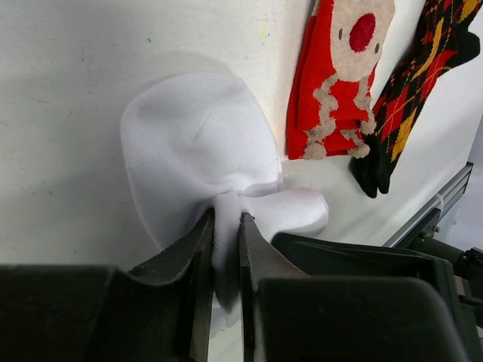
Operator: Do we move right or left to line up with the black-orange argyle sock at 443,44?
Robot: Right.
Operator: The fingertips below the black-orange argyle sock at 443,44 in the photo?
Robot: Yes.
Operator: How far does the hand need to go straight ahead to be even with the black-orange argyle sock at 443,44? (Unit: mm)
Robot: Roughly 189 millimetres.
